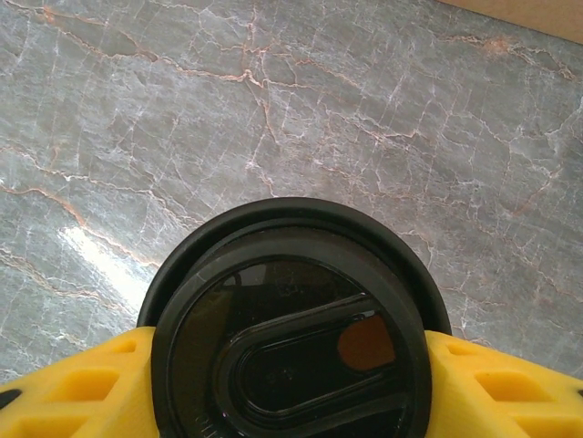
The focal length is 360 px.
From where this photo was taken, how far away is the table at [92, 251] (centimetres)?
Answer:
20.9 cm
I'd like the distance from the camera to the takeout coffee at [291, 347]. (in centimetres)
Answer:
8.7 cm
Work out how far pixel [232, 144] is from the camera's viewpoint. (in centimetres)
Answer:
21.1 cm
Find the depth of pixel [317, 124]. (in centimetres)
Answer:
21.2 cm
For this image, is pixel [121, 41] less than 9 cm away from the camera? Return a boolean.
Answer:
false
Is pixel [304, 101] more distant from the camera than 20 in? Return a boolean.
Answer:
false
